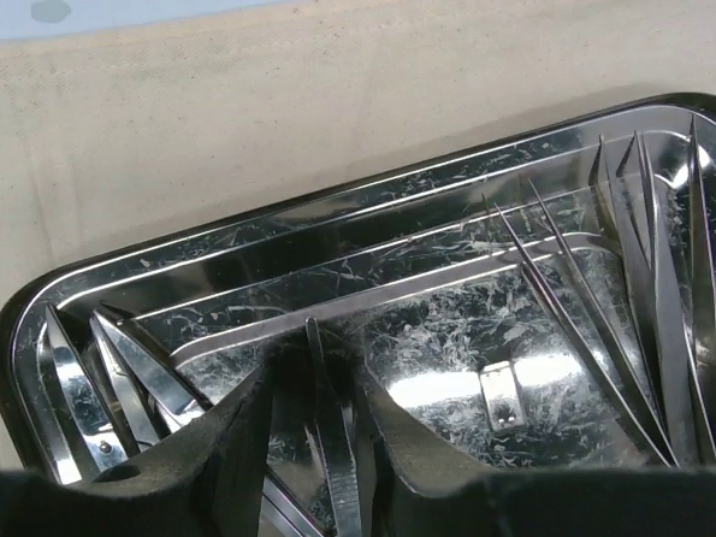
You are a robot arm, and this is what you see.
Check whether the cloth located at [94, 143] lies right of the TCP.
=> No
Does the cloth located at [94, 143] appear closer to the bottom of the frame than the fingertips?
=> No
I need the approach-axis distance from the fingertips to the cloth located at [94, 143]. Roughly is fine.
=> 0.05 m
